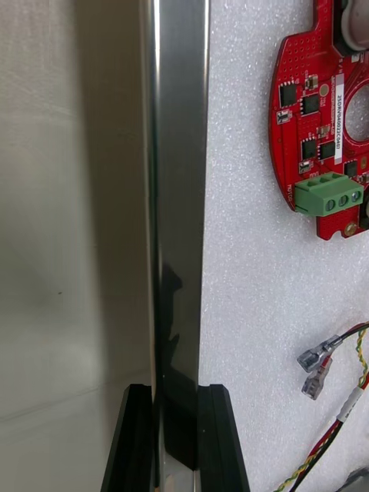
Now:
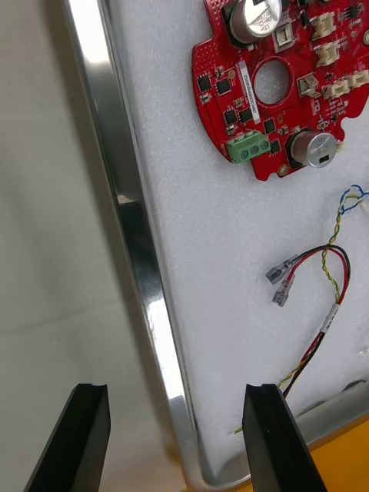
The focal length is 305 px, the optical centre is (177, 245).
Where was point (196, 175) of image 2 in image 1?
[247, 222]
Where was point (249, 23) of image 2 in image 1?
out of view
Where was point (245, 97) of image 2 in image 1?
[332, 125]
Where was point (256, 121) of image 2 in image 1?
[336, 161]
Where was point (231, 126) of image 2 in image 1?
[306, 162]
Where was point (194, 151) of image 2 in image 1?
[251, 188]
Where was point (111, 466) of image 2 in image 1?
out of view
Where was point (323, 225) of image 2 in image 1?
[365, 297]
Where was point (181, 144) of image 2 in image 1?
[237, 175]
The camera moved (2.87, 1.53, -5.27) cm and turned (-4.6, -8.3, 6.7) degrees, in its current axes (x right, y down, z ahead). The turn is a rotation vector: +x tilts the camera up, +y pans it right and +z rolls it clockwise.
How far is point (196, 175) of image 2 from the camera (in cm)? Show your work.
Same point in image 1: (247, 222)
Lens distortion: small
With the camera's turn undone = (247, 222) rotated by (4.6, 8.3, -6.7) degrees = (292, 184)
Parallax in x = 292 − 196 = 96 px
Pixels from centre = 292 − 177 = 115 px
Depth = (focal length × move right − pixels from centre × move ahead) / parallax = (305 × 2.87 − 115 × (-5.27)) / 96 = (875.35 − (-606.05)) / 96 = 1481.4 / 96 = 15.4 cm
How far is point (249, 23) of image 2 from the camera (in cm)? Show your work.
Same point in image 1: out of view, so can't triangulate
Depth by eye ≈ 11.7 cm
